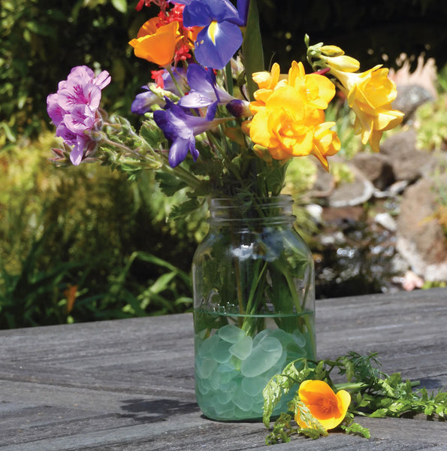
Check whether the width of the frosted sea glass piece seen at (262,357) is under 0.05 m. yes
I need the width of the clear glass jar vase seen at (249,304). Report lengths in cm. 9.6 cm
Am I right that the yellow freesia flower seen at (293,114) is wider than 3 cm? yes
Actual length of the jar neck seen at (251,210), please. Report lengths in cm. 6.6 cm
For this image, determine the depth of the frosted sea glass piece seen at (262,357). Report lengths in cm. 82.9 cm
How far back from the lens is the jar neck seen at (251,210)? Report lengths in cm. 84.0 cm
